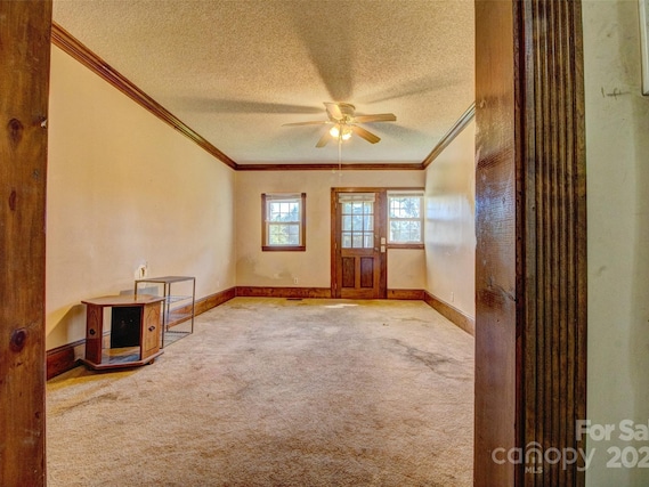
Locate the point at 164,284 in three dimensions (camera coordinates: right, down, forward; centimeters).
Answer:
(-185, 47, 370)

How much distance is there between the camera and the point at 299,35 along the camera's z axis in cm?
235

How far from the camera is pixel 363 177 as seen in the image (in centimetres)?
621

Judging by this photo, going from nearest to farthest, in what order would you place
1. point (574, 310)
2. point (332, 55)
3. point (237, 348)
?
point (574, 310), point (332, 55), point (237, 348)

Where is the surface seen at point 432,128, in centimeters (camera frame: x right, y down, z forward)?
(146, -155, 422)

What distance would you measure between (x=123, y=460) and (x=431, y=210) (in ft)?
17.0

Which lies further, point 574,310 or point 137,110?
point 137,110

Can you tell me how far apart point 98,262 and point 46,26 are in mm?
2783

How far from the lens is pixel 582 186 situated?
49 cm

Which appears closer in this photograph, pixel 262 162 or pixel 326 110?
pixel 326 110

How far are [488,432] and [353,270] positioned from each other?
5.64 meters

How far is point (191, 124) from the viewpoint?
423 cm

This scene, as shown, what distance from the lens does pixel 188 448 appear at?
5.16ft

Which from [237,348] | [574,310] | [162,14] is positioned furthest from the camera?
[237,348]

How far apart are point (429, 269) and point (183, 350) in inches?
166

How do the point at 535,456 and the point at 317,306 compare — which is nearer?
the point at 535,456

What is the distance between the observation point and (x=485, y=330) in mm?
616

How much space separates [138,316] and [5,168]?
269 centimetres

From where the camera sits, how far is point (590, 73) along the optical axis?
1.64 ft

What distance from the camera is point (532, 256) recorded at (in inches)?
19.4

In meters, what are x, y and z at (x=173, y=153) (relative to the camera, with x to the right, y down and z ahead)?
(-1.95, -1.17, 4.11)

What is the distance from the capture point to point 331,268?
6.27 metres

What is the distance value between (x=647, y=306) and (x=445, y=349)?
9.70 feet
